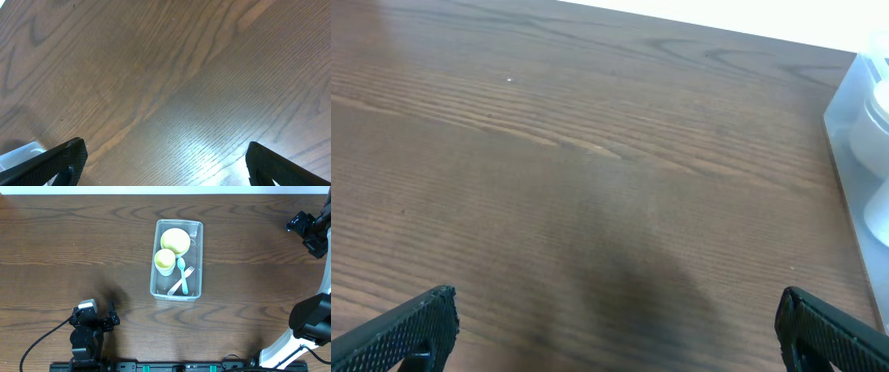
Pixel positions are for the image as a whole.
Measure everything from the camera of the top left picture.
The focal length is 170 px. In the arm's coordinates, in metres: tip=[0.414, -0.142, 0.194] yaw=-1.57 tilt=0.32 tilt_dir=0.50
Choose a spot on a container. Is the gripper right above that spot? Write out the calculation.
Container: at (21, 155)
Spot straight below the gripper: (182, 95)
Offset right in the image ≈ -0.333 m
Offset up in the image ≈ -0.138 m
Image right, in the arm's axes = (cos(yaw), sin(yaw)) = (cos(-1.57), sin(-1.57)) = (0.001, -1.000)
Image up, in the arm's axes = (-sin(yaw), cos(yaw)) = (1.000, 0.001)
Move = offset right × image right + offset up × image up = -0.333 × (0.001, -1.000) + (-0.138) × (1.000, 0.001) = (-0.138, 0.333) m
Goal = tip + move = (0.414, -0.142) + (-0.138, 0.333) = (0.276, 0.191) m
Length of the move = √((-0.138)² + 0.333²) = 0.360 m
Lined up (within 0.02 m)? 0.360 ≥ 0.02, so no
